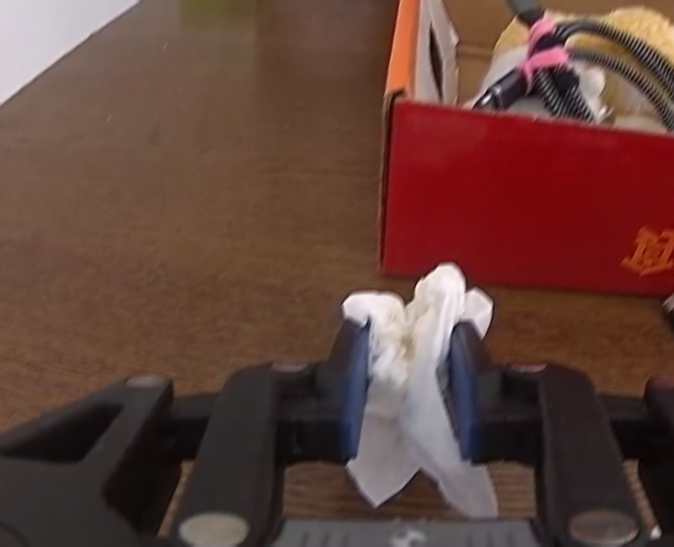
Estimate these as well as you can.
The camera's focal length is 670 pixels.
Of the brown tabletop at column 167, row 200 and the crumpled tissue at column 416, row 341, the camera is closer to the crumpled tissue.
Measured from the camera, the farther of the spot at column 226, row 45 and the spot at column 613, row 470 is the spot at column 226, row 45.
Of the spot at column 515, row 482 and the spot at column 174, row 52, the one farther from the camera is the spot at column 174, row 52.
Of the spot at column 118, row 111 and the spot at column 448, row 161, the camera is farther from the spot at column 118, row 111.
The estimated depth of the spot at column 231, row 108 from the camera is 34.1 cm.
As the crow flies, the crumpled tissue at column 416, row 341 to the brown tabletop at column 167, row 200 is 16.0 cm.
